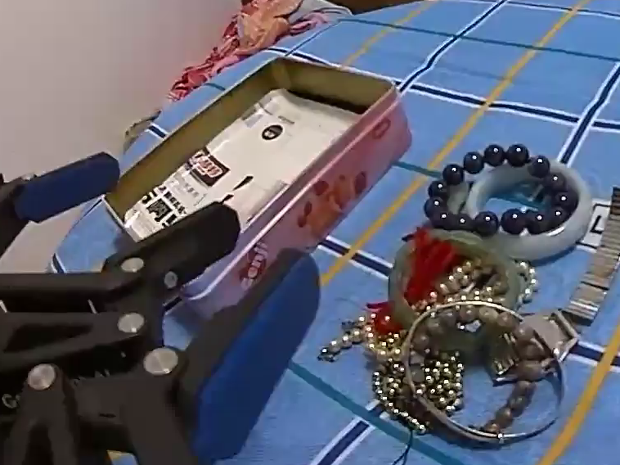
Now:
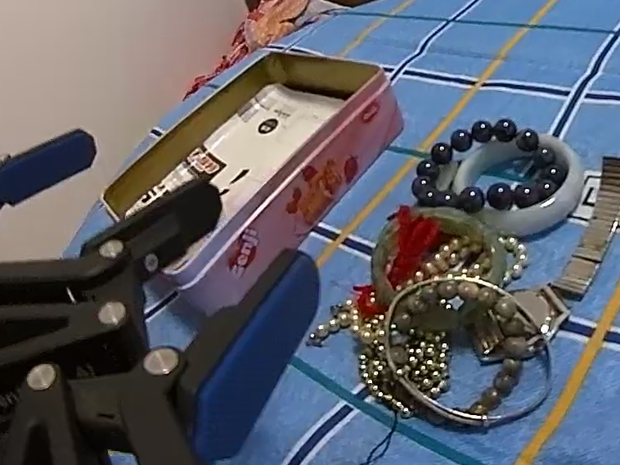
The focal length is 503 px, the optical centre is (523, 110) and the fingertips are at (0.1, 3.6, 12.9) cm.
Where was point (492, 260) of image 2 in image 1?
[506, 284]
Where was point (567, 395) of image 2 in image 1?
[577, 415]
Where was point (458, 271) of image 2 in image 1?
[470, 293]
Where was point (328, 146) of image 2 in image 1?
[340, 161]
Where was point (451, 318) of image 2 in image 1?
[467, 340]
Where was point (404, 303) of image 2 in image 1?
[423, 325]
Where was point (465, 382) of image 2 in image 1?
[478, 401]
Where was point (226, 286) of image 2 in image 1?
[231, 293]
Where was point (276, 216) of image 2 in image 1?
[286, 230]
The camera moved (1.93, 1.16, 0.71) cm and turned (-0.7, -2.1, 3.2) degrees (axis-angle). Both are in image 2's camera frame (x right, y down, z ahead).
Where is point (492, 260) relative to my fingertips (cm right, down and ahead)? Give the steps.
Same point in image 1: (506, 284)
Lens distortion: small
Without the rotation = (506, 284) rotated by (0.7, 2.1, -3.2) degrees = (534, 277)
Parallax in x = 534 − 492 = 42 px
Pixels from centre = 534 − 523 = 11 px
Depth = (focal length × move right − pixels from centre × move ahead) ÷ parallax = (503 × 1.93 − 11 × 0.71) ÷ 42 = (970.79 − 7.81) ÷ 42 = 962.98 ÷ 42 = 22.9 cm
Right of the camera ≈ -1.4 cm
Down from the camera ≈ 7.1 cm
From the fingertips = (right, down, depth) − fingertips = (-1.4, 7.1, 22.9) − (0.1, 3.6, 12.9) = (-1.5, 3.5, 10.0) cm
Would the fingertips close on that exact spot? no
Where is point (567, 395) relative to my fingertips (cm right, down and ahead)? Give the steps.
Same point in image 1: (577, 415)
Lens distortion: too large to triangulate
Estimated depth ≈ 17.6 cm
Right of the camera ≈ 1.8 cm
Down from the camera ≈ 11.3 cm
From the fingertips = (right, down, depth) − fingertips = (1.8, 11.3, 17.6) − (0.1, 3.6, 12.9) = (1.7, 7.7, 4.7) cm
Would the fingertips close on that exact spot? no
